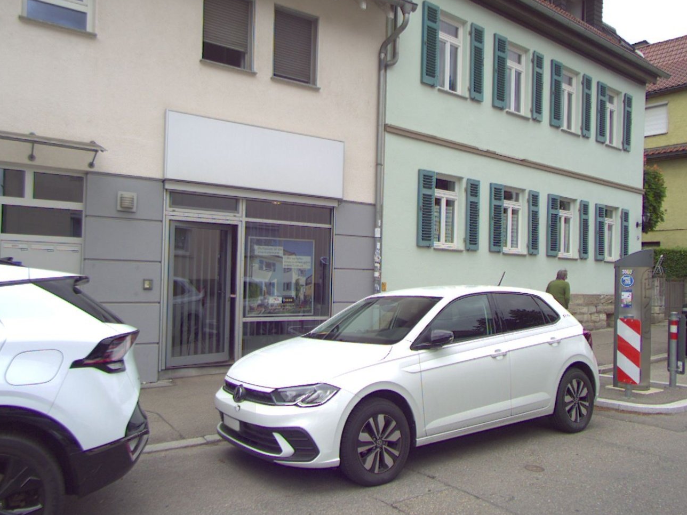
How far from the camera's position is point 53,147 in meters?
6.45

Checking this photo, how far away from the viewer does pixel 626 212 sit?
50.9 ft

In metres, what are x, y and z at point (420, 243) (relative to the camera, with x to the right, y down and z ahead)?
(1.44, -0.26, 10.13)

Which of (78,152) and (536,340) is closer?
(536,340)

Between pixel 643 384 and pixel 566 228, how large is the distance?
7391 mm

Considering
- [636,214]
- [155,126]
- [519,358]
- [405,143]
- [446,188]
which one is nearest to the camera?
[519,358]

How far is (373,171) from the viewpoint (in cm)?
928

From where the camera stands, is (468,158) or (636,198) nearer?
(468,158)

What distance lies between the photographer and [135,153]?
7.03m

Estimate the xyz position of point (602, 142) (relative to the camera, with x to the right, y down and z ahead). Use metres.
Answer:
(6.88, -2.94, 14.59)

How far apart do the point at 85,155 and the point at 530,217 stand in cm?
953

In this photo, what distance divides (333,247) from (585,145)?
28.1 ft

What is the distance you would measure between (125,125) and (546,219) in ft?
32.0

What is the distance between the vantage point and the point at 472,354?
4.59 metres

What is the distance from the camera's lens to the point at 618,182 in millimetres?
15062

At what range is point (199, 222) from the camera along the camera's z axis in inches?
303

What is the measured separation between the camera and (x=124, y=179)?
22.7 ft

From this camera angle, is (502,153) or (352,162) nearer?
(352,162)

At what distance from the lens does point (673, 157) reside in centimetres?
2200

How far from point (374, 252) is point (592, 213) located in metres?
7.72

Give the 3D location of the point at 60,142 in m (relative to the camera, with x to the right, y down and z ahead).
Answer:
(-3.41, -1.34, 6.12)

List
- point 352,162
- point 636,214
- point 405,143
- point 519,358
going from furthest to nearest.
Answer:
1. point 636,214
2. point 405,143
3. point 352,162
4. point 519,358

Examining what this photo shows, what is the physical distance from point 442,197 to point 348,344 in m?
7.53
